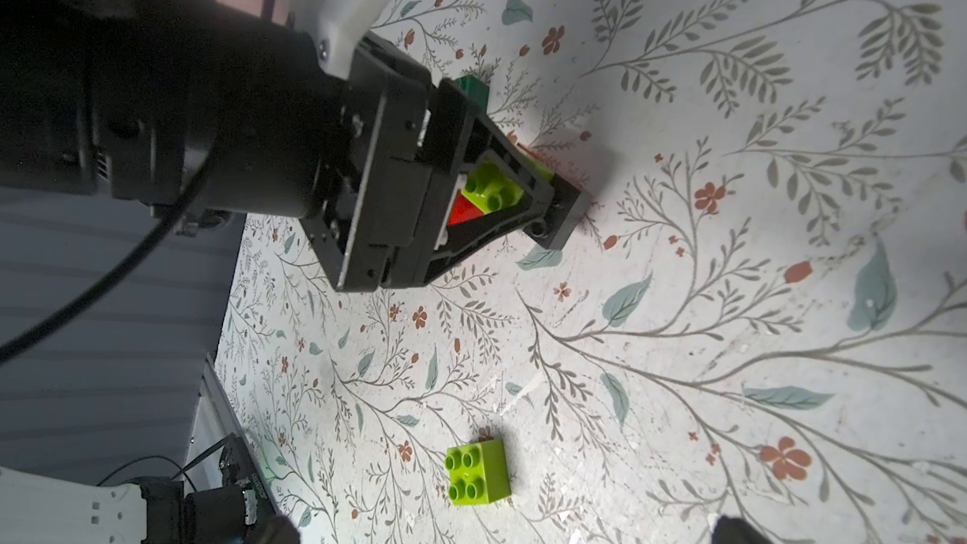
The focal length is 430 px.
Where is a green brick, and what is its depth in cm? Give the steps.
Location: (475, 464)
Endpoints: (449, 478), (506, 469)
Span in the image = sqrt((506 - 449)^2 + (478 - 469)^2) = 58 px
Physical span: about 3.6 cm
Depth = focal length * physical span / span in the image = 430 * 3.6 / 58 = 26.7 cm
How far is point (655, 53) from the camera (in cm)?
22.0
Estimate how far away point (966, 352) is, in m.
0.14
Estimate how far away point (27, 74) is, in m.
0.10
